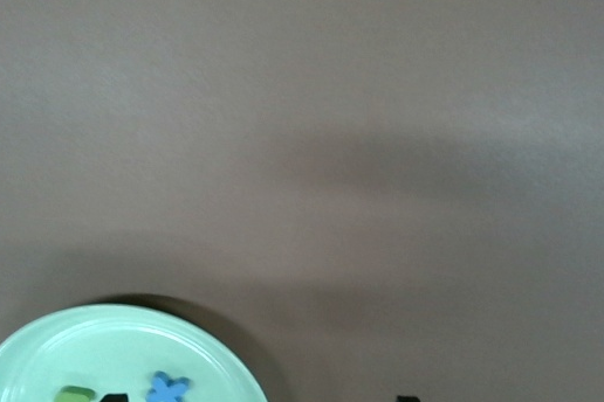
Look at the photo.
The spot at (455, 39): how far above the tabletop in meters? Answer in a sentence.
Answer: It's 0.000 meters up.
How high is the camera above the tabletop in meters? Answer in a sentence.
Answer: It's 0.280 meters up.
